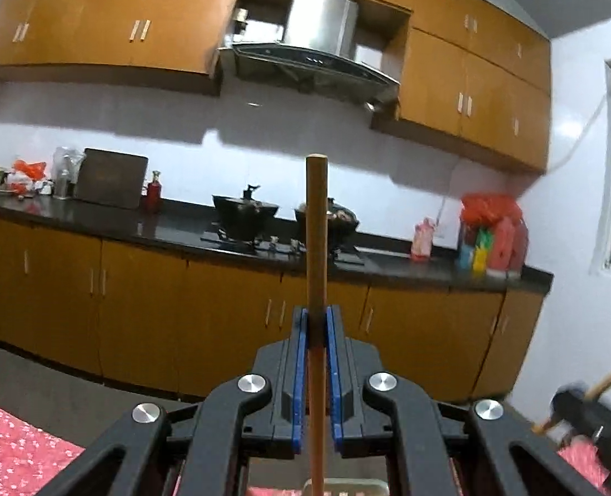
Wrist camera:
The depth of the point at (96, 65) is 49.2 in.
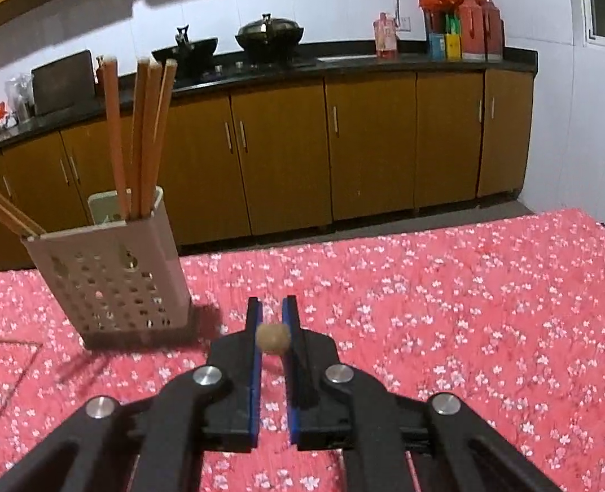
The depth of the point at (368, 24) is 64.6 in.
